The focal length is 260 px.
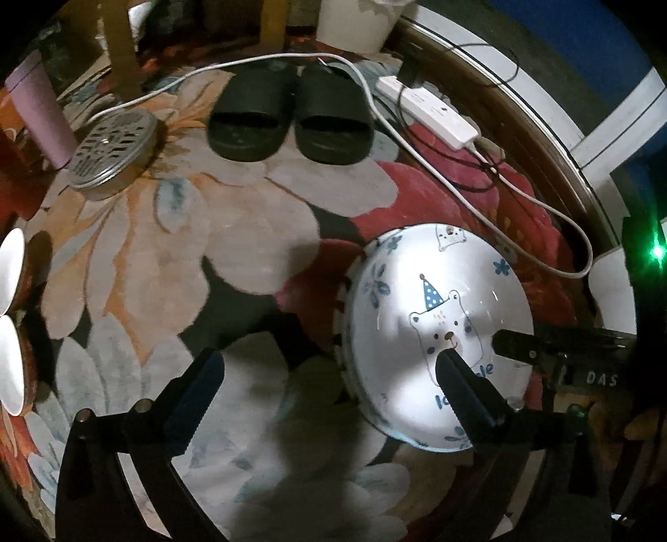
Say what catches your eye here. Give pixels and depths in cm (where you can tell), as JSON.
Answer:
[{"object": "round metal tin", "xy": [113, 154]}, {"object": "pink cup", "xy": [38, 113]}, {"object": "white power strip", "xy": [430, 113], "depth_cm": 32.1}]

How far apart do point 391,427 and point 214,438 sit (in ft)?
0.460

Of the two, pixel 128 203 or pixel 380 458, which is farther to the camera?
pixel 128 203

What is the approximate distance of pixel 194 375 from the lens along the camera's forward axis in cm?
8.2

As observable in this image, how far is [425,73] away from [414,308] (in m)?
0.396

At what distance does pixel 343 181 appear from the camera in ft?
0.879

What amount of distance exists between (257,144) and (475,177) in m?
0.313

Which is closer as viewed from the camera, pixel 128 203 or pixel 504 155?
pixel 128 203

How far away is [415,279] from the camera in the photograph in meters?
0.216

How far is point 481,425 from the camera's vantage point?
0.064m

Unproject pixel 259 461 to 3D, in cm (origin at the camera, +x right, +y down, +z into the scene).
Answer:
(-6.0, 15.0, 16.6)

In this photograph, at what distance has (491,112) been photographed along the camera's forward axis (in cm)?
37.6

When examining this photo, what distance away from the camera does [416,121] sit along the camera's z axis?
34.4 centimetres

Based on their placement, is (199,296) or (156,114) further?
(156,114)

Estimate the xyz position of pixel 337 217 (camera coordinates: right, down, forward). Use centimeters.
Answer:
(0.5, -6.0, 25.1)

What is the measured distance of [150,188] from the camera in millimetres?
219

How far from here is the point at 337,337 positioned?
175mm

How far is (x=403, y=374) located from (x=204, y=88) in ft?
1.519
